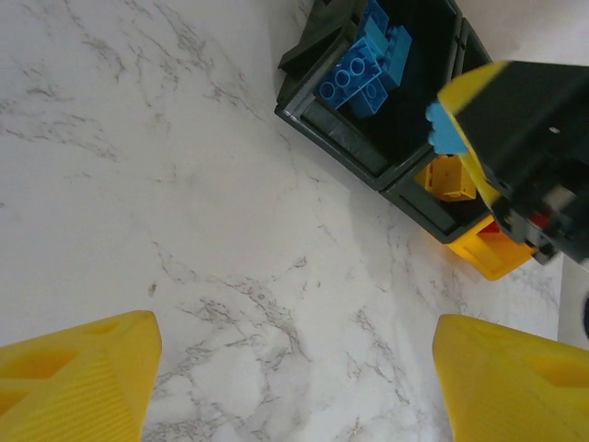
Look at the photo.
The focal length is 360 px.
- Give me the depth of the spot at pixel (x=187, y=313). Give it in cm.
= 22.5
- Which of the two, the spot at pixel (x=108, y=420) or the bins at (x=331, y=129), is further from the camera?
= bins at (x=331, y=129)
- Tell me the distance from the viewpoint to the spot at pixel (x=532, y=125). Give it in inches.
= 6.3
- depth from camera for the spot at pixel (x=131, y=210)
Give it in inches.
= 8.2
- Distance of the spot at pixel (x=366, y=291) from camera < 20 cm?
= Nope.
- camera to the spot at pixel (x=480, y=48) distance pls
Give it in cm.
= 34.8
